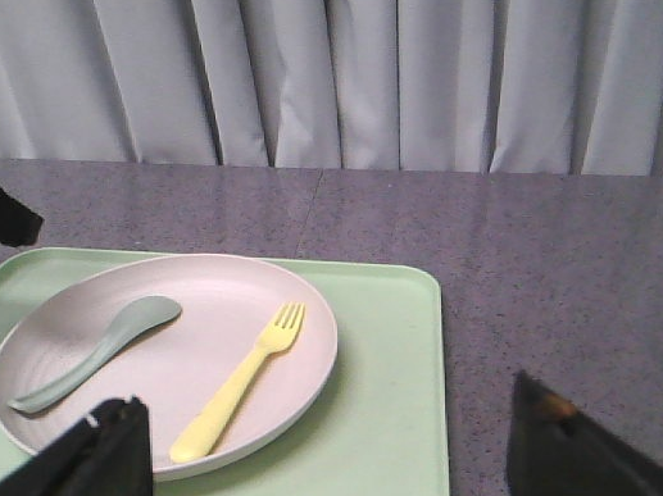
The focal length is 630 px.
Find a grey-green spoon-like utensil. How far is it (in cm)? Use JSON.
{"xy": [150, 312], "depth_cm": 48.0}
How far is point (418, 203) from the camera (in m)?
0.67
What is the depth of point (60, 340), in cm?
46.2
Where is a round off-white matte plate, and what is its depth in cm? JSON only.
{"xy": [230, 294], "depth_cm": 50.8}
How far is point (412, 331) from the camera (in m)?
0.47
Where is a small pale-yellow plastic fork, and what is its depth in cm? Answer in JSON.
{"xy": [195, 441], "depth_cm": 37.3}
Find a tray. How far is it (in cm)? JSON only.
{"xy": [355, 479], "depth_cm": 35.8}
